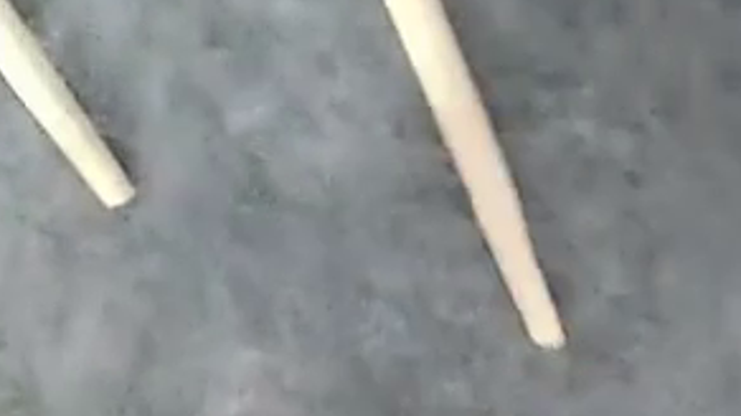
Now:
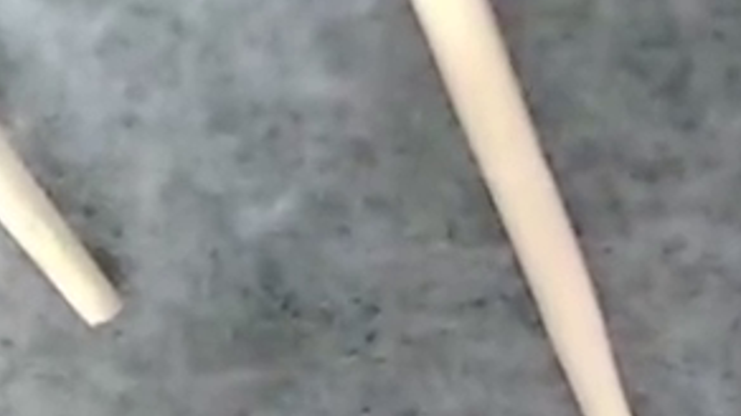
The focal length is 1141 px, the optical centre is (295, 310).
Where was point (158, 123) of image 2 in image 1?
[165, 37]
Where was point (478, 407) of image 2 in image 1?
[422, 282]
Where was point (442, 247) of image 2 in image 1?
[392, 144]
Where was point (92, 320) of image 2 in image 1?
[110, 204]
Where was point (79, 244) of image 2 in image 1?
[101, 140]
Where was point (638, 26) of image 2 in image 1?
out of view
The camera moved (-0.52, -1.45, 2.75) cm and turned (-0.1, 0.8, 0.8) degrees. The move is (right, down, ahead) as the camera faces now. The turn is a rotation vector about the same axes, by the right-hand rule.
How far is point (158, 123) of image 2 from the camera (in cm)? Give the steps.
In image 1: (165, 37)
Lens distortion: small
With the camera's turn undone = (165, 37) rotated by (0.1, -0.8, -0.8) degrees = (145, 36)
Shift in y = 36 - 123 = -87 px
Pixels from centre = 36 - 310 = -274 px
Depth = (focal length * move down - pixels from centre * move ahead) / shift = (1141 * (-1.45) - (-274) * 2.75) / (-87) = (-1654.45 - (-753.5)) / (-87) = -900.95 / (-87) = 10.4 cm
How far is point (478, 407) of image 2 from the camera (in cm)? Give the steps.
In image 1: (422, 282)
Lens distortion: small
With the camera's turn undone = (422, 282) rotated by (0.1, -0.8, -0.8) degrees = (405, 278)
Shift in y = 278 - 407 = -129 px
Pixels from centre = 278 - 310 = -32 px
Depth = (focal length * move down - pixels from centre * move ahead) / shift = (1141 * (-1.45) - (-32) * 2.75) / (-129) = (-1654.45 - (-88)) / (-129) = -1566.45 / (-129) = 12.1 cm
